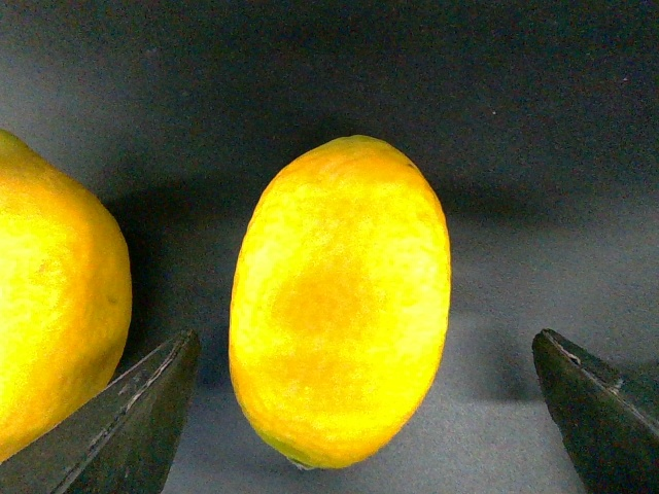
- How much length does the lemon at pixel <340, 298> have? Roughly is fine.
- 7 cm, roughly.
